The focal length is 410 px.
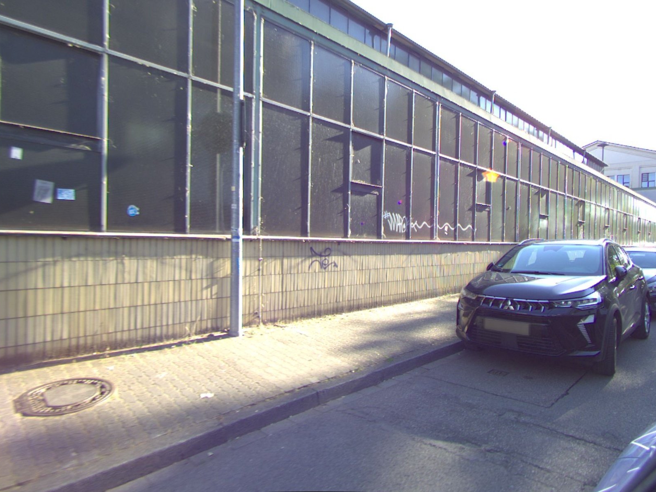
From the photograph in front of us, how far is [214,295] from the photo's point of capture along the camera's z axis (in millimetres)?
5304

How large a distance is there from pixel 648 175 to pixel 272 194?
199 ft

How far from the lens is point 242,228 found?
17.2ft

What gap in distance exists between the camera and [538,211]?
13960mm

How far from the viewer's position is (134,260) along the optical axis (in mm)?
4567

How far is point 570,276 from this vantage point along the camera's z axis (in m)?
5.06

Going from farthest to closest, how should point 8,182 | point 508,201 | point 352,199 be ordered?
1. point 508,201
2. point 352,199
3. point 8,182

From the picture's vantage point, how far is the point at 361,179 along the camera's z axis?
24.6ft

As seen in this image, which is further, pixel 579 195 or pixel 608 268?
pixel 579 195

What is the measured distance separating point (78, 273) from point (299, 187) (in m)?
3.28

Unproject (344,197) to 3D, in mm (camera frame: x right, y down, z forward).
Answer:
(284, -816, 7156)

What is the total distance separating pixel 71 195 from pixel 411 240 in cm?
615

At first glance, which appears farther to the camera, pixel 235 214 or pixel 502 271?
pixel 502 271

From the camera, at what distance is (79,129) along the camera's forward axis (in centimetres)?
422

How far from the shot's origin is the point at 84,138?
421cm

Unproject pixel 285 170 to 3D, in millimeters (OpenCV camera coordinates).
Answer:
(-653, -1095, 6142)

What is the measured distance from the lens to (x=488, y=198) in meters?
11.2

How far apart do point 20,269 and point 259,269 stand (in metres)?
2.77

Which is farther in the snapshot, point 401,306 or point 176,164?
point 401,306

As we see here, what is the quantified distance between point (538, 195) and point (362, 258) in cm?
947

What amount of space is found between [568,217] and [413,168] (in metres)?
11.1

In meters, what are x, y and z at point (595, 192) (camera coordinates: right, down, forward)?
(12.49, -2.42, 19.30)

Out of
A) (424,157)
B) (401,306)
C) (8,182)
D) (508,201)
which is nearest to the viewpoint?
(8,182)
